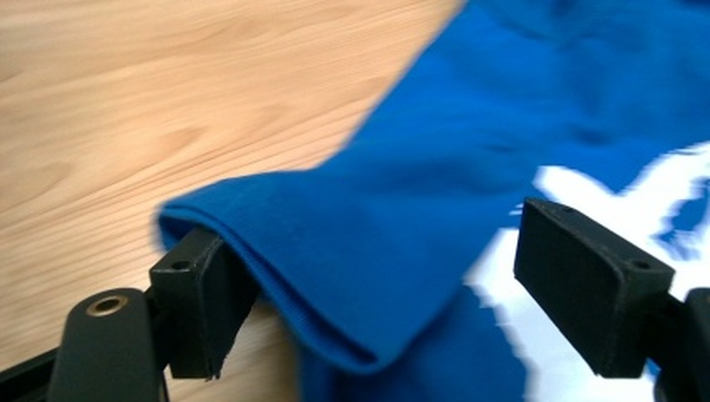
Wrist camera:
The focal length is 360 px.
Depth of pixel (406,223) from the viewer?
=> 108 mm
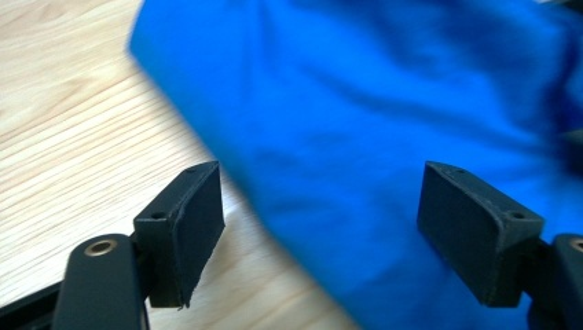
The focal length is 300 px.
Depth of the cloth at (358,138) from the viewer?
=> 111 mm
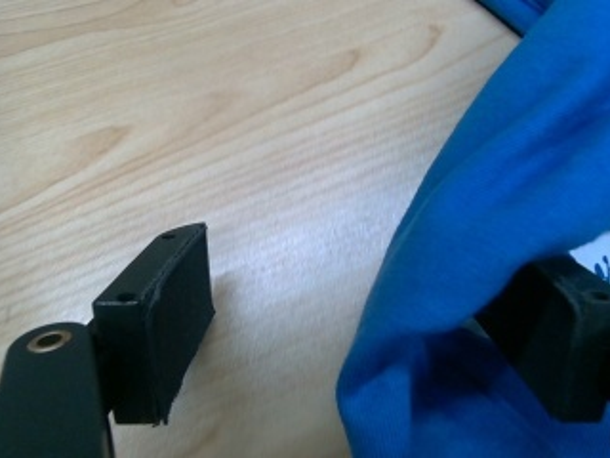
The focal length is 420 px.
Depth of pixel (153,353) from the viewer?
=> 64 mm
